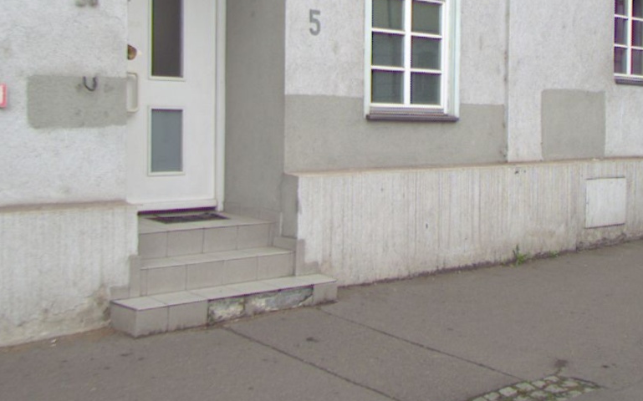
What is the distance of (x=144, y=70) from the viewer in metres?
8.28

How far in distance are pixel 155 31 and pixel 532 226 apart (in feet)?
13.6

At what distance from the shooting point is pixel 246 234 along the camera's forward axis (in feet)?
21.5

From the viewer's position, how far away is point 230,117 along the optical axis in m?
7.22

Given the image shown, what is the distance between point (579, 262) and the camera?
806cm

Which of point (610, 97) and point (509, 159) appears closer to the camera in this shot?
point (509, 159)

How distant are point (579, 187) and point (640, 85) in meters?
1.87

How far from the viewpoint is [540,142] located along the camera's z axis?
8.60 metres

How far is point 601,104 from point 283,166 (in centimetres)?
441

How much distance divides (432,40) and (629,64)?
346cm

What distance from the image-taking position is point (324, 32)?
268 inches

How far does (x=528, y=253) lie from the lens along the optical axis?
8259 mm

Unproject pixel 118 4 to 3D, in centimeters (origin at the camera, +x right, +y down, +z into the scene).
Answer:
(-140, -130, 566)

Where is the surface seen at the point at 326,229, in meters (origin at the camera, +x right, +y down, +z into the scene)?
(0.05, 0.22, 6.69)

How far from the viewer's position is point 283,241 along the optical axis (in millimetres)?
6636

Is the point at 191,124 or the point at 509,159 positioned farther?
the point at 509,159

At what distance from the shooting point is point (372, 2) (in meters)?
7.17

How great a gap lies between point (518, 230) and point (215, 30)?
3517mm

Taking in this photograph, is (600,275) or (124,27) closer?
(124,27)

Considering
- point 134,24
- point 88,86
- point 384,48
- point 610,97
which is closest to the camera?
point 88,86

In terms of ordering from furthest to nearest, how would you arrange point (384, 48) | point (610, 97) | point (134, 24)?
point (610, 97) > point (384, 48) > point (134, 24)

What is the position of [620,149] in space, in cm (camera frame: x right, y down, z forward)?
(347, -57, 958)

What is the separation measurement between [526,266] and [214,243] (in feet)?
10.3
